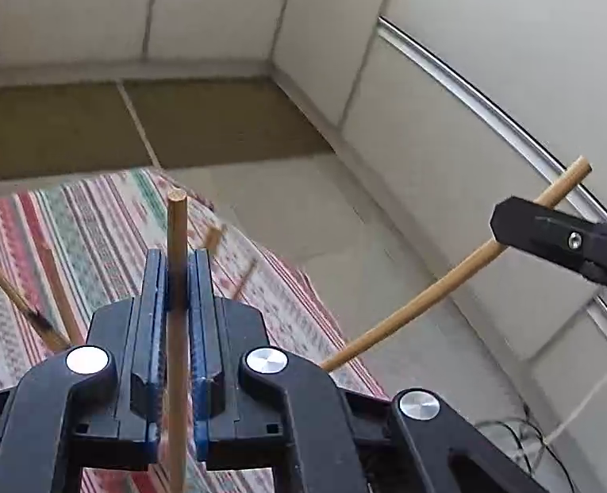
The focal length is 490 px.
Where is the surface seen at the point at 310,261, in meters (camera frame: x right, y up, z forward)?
(0.016, -0.032, 1.023)

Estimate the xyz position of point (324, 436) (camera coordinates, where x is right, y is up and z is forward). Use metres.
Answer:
(0.004, -0.029, 0.070)

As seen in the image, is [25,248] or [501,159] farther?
[501,159]

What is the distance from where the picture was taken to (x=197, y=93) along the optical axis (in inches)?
52.33

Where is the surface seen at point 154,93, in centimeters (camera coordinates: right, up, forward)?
(-41.0, 42.4, 126.6)

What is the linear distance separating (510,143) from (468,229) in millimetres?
200

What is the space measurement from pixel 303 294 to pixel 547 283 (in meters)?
0.49

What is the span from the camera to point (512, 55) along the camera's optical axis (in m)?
0.77

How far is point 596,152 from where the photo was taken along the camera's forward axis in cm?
68.3

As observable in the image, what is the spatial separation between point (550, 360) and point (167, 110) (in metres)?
1.10

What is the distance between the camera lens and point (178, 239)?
115 mm

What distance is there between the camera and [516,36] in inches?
29.72

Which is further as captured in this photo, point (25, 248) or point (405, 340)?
point (405, 340)

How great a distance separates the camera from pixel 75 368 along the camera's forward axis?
0.07 m

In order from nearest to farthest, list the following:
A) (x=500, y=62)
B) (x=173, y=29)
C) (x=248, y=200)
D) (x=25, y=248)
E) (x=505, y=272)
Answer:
(x=25, y=248) → (x=500, y=62) → (x=505, y=272) → (x=248, y=200) → (x=173, y=29)

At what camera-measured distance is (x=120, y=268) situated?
53.4 cm

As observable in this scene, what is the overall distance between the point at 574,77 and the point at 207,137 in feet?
2.87

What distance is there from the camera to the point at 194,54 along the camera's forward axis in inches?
50.65

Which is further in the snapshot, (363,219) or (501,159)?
(363,219)

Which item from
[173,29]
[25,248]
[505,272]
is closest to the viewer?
[25,248]

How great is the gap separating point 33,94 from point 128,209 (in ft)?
2.54

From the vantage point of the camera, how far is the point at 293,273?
0.63 meters

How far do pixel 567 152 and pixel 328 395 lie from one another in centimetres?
80.7
